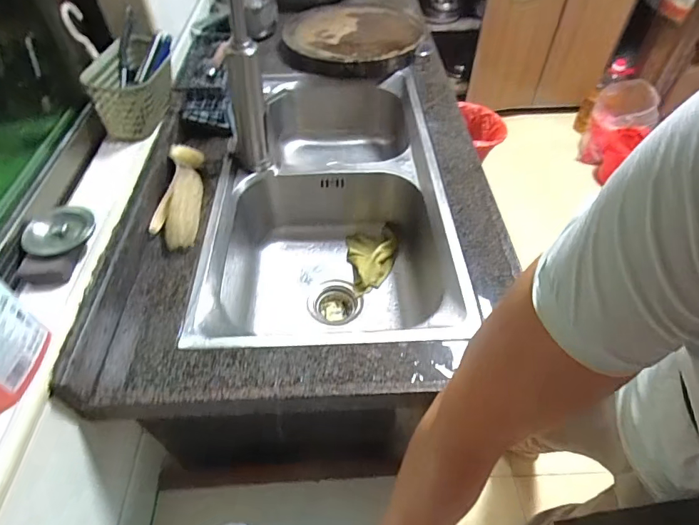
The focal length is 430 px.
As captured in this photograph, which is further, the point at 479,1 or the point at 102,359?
the point at 479,1

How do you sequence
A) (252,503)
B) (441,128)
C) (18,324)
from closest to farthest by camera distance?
(18,324) < (252,503) < (441,128)

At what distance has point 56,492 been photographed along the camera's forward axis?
0.501 m

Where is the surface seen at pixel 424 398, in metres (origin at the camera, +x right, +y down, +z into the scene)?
(0.089, 0.162, 0.513)

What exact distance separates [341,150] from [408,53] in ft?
0.901

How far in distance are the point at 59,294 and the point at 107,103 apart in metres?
0.317

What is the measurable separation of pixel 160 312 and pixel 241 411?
6.99 inches

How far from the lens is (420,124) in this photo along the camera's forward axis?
33.73 inches

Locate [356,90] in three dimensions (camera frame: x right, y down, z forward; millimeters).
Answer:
(16, -405, 1019)

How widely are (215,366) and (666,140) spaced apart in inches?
19.26

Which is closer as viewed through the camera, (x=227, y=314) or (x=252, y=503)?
(x=227, y=314)

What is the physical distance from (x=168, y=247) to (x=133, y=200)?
87 mm

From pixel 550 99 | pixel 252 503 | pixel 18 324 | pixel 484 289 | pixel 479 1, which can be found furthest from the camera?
pixel 550 99

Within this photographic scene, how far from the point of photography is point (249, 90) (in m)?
0.699

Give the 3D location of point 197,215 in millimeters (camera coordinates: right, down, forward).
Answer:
(-238, -74, 673)

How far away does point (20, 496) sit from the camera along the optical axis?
1.569ft

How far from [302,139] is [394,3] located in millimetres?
499

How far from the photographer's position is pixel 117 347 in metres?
0.546

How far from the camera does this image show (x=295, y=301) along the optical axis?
0.842 meters

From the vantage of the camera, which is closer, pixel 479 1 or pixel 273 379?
pixel 273 379

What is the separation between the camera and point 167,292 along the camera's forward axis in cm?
60.0

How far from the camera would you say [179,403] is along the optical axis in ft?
1.633

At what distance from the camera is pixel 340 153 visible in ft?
3.625
